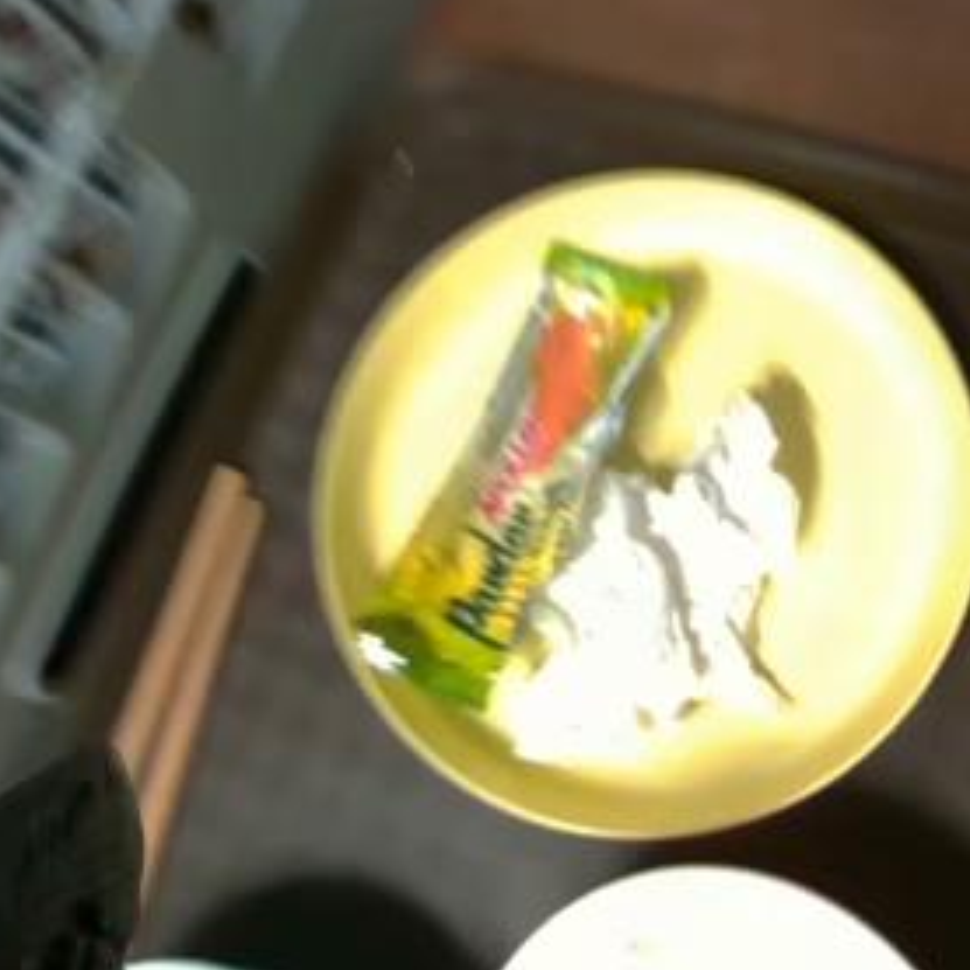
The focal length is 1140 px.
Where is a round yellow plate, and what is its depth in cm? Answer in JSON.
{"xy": [803, 327], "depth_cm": 32.3}
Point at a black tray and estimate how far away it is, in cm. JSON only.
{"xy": [358, 884], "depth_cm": 32.5}
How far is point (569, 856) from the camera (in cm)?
31.3
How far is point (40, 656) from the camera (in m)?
0.335
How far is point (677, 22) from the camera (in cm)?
37.6
